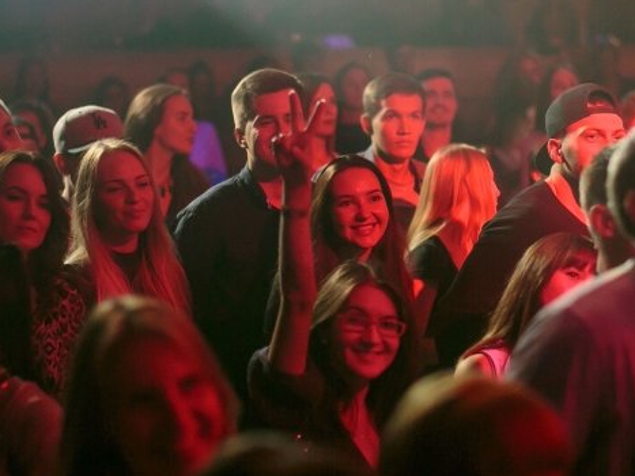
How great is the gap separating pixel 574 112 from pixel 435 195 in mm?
626

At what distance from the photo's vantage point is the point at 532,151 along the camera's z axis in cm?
1020

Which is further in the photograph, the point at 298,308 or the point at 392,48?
the point at 392,48

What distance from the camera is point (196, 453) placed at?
111 inches

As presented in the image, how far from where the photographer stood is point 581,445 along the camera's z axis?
3.17 meters

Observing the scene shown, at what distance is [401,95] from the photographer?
23.8 feet

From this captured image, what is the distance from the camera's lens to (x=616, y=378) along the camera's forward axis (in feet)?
10.3

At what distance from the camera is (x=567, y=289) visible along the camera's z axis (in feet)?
15.3

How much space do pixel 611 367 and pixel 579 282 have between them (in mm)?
1573

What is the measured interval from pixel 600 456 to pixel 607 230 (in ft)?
2.88

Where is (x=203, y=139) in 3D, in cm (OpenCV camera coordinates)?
(-68, -59, 1000)

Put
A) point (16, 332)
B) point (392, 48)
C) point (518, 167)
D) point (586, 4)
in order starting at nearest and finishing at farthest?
1. point (16, 332)
2. point (518, 167)
3. point (392, 48)
4. point (586, 4)

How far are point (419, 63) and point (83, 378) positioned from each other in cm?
1096

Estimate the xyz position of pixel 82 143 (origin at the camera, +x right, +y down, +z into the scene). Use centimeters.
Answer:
(-94, -38, 670)

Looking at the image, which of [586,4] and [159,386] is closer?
[159,386]

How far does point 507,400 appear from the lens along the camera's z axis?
8.28 feet

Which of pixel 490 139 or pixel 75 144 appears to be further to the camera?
pixel 490 139

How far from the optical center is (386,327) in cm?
459

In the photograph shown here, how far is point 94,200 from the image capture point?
526 cm

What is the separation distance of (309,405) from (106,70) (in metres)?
8.86

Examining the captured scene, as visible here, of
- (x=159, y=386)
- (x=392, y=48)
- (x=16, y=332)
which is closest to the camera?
(x=159, y=386)

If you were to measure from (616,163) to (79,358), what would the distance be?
3.81ft

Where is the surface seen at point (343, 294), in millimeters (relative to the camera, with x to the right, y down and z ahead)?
(72, 157, 4631)
